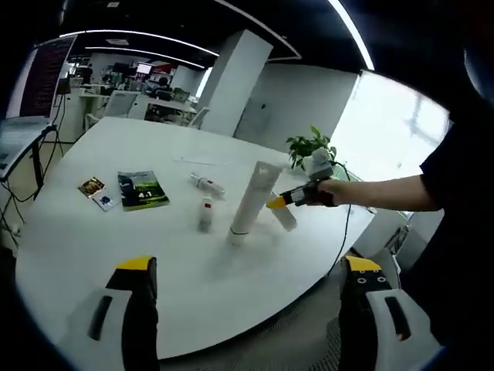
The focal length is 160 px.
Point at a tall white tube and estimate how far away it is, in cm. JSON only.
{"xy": [263, 179], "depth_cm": 28.2}
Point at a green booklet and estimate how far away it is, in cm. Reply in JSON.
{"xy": [141, 189], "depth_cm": 34.7}
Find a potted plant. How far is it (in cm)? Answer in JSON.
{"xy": [302, 146], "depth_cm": 108.3}
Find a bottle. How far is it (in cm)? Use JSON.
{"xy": [206, 185], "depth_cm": 46.7}
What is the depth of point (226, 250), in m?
0.316
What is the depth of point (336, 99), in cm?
226.0
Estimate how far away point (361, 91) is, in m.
1.911
